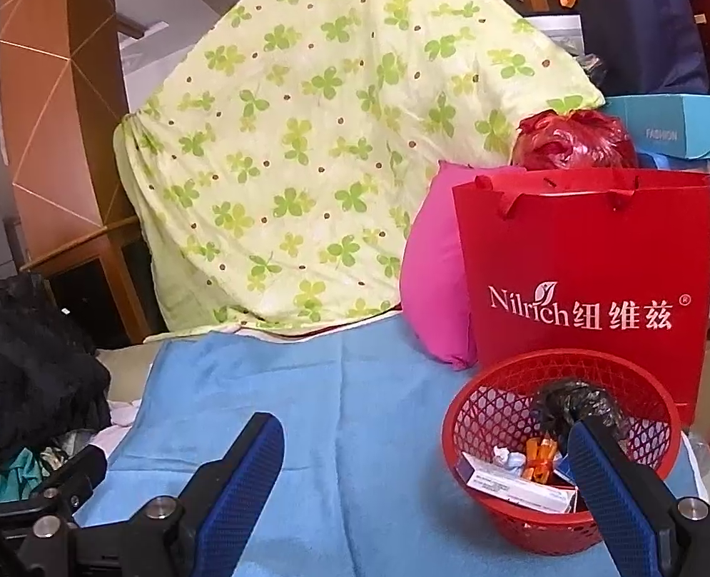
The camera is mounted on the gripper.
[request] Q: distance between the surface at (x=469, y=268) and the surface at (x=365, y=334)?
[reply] Close to 478 millimetres.
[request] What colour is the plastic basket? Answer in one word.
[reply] Red
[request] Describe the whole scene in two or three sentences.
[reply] A cloth-covered surface fills the middle of the view, with a clover-patterned fabric draped behind it. On the right are a mesh-sided basket holding small items, a large shopping bag with white lettering and a cushion, with more bags and boxes piled behind. Dark fabric is heaped on the left, and two gripper fingers with textured pads show at the bottom.
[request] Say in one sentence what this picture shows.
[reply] A robot's or hand-held gripper's two fingers reach over a cloth-covered surface with a basket of small items, a large paper bag and a cushion on it.
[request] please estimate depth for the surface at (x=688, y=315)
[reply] Somewhere near 409 millimetres.
